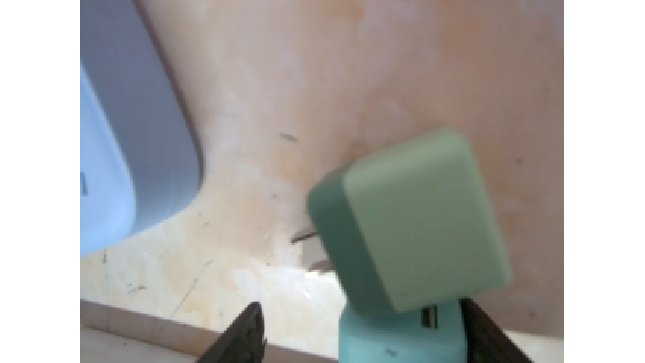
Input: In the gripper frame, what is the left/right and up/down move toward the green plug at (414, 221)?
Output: 1.5 cm to the right, 4.8 cm up
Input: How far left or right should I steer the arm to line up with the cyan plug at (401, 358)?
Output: 1.3 cm to the right
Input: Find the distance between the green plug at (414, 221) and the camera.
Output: 6.4 cm
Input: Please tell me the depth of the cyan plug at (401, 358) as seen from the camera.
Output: 7.3 cm
